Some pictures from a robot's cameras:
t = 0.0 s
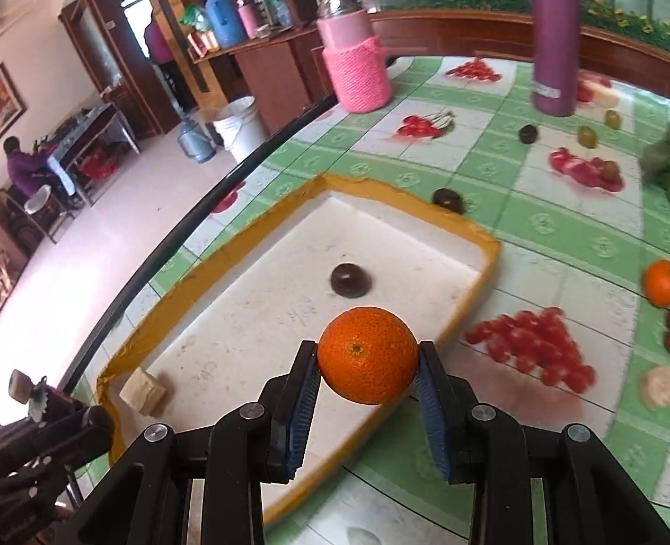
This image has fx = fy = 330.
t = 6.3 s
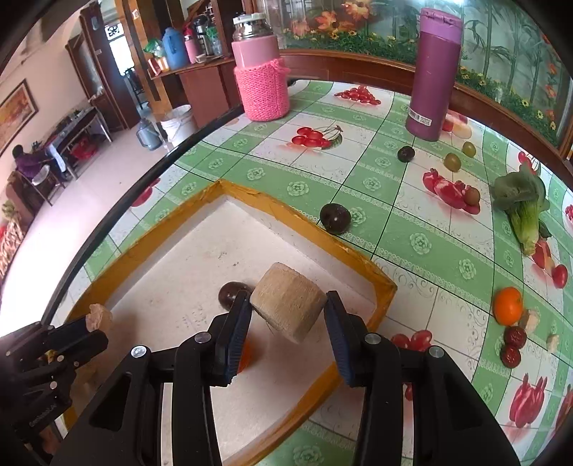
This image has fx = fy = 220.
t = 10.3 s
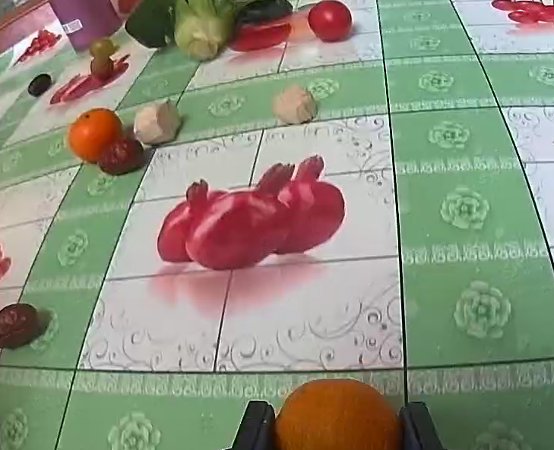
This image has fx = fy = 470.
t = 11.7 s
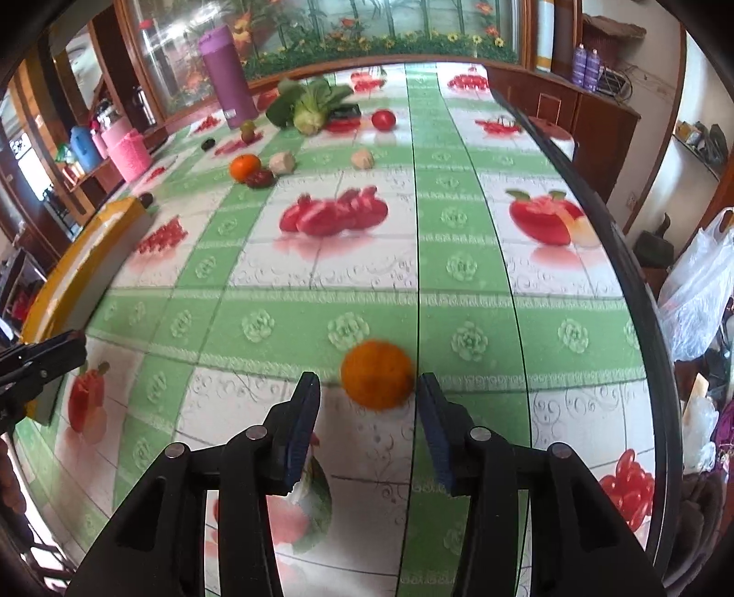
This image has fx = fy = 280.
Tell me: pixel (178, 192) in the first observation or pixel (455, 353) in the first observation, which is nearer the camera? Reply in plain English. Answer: Pixel (455, 353) in the first observation is closest.
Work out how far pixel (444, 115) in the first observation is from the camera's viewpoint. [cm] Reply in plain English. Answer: 36.1cm or so.
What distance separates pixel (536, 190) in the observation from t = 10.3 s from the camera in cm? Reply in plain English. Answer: I'd say 17.5cm.
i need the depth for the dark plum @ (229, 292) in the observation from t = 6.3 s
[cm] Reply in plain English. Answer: About 15.0cm from the camera.
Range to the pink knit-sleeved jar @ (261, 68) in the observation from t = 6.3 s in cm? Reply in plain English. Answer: 24.2cm from the camera.
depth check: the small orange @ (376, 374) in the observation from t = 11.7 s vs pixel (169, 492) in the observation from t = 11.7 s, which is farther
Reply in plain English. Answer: Looks like the small orange @ (376, 374) in the observation from t = 11.7 s.
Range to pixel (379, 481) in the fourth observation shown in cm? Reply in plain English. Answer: Roughly 11.0cm.
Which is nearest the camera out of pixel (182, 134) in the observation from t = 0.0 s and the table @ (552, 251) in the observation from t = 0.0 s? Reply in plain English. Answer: The nearer one is the table @ (552, 251) in the observation from t = 0.0 s.
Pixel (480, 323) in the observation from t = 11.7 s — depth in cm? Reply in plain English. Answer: It's roughly 14.8cm from the lens.
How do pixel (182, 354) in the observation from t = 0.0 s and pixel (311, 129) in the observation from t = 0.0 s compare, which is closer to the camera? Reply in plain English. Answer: Looks like pixel (182, 354) in the observation from t = 0.0 s.
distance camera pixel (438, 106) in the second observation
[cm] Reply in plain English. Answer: Pixel (438, 106) in the second observation sits about 21.8cm away.
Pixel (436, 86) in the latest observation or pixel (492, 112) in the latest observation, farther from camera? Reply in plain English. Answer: Probably pixel (436, 86) in the latest observation.
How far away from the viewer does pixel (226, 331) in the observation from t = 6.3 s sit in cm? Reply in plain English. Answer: Somewhere near 8.2cm.
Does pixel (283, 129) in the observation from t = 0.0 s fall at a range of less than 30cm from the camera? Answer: No
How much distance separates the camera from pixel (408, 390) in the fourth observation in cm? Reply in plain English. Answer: It's roughly 12.4cm from the lens.
